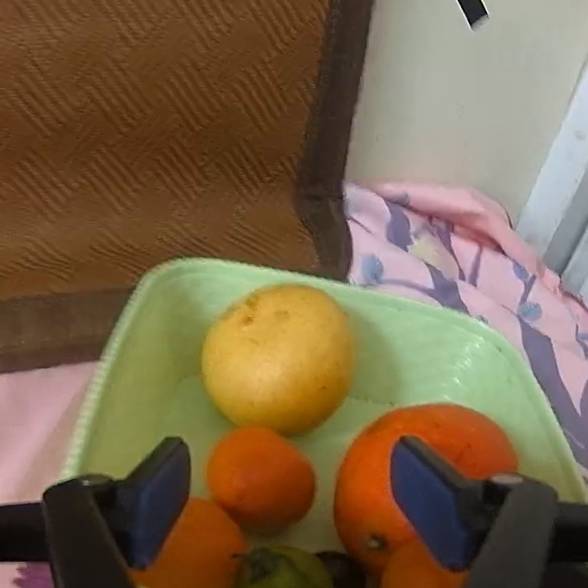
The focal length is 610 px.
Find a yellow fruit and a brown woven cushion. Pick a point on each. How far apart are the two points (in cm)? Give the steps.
Yellow fruit: pixel (278, 353), depth ≈ 22.8 cm
Brown woven cushion: pixel (20, 30), depth ≈ 24.3 cm
Gap across the image ≈ 19.3 cm
Depth gap = 24.3 − 22.8 = 1.5 cm
Distance = √(gap across the image² + depth gap²) = √(19.3² + 1.5²) = 19.4 cm
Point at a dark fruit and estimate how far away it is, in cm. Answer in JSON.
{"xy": [346, 574], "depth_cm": 17.8}
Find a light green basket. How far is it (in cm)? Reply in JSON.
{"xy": [418, 353], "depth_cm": 28.7}
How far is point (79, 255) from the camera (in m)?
0.312
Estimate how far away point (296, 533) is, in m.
0.217
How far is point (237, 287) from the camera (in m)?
0.275
